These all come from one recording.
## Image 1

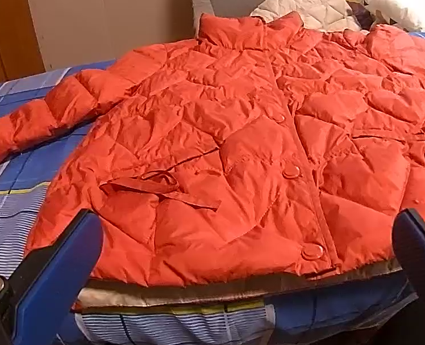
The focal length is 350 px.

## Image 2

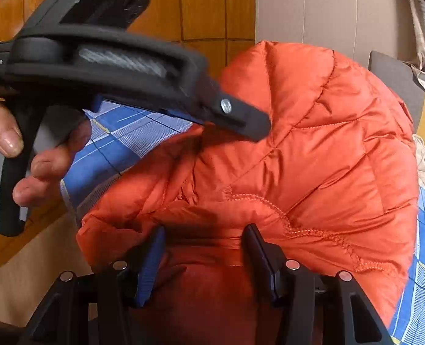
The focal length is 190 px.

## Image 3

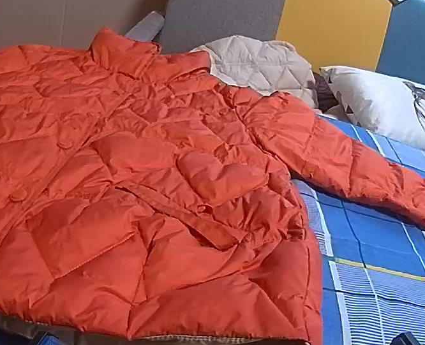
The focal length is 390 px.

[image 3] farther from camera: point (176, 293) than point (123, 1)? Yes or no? No
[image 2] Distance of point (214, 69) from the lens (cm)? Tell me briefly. About 115.1 cm from the camera.
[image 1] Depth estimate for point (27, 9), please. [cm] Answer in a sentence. The camera is 146.5 cm from point (27, 9).
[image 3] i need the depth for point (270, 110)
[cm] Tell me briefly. About 57.8 cm from the camera.
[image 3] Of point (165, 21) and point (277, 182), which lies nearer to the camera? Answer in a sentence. It looks like point (277, 182) is nearer.
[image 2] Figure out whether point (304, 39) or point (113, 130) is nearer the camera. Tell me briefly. Point (113, 130), I think.
